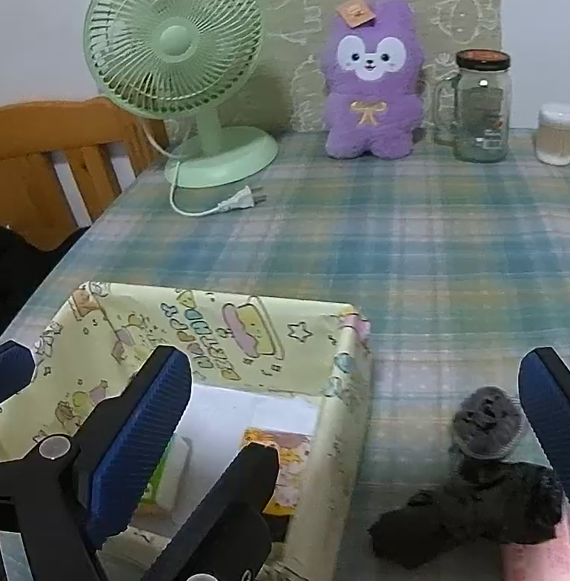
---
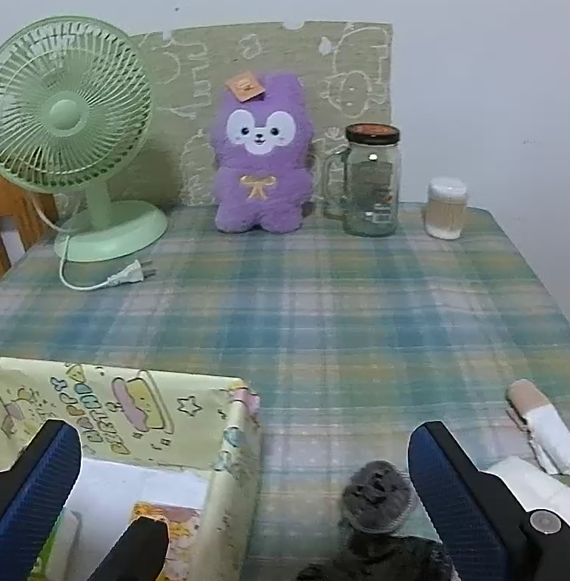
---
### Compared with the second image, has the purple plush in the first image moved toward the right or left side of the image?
Right

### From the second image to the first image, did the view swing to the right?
No

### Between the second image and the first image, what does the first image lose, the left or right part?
Right

